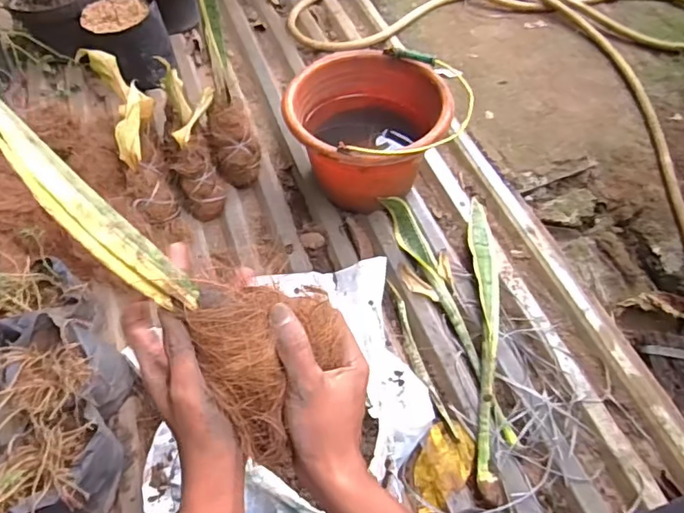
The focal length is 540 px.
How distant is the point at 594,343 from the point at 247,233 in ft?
2.043

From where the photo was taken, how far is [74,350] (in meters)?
0.728

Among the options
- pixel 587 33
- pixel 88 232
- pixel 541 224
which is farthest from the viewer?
pixel 587 33

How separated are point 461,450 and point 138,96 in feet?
2.487

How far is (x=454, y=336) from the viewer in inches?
34.04

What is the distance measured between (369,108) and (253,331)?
0.748 metres

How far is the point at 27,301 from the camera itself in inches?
30.94

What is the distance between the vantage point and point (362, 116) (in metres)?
1.050

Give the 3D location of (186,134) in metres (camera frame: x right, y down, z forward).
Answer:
(-0.261, -0.205, 0.904)

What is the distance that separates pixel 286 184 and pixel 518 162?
1.537 ft

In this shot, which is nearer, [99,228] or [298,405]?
[99,228]

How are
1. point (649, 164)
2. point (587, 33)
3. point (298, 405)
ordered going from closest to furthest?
point (298, 405)
point (649, 164)
point (587, 33)

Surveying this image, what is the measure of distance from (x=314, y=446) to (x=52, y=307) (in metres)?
0.563

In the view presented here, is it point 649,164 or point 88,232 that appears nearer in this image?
point 88,232

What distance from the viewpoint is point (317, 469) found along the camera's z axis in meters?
0.379

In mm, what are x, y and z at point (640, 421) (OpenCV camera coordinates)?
(435, 241, 783)

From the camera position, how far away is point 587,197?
106.4cm

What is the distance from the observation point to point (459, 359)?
2.774 ft

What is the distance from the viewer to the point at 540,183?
1.072 metres

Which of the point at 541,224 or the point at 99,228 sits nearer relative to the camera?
the point at 99,228

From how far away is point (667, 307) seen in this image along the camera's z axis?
92.9 cm

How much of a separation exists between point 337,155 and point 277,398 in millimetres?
524

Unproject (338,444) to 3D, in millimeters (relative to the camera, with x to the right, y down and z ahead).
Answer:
(-2, 134, 385)
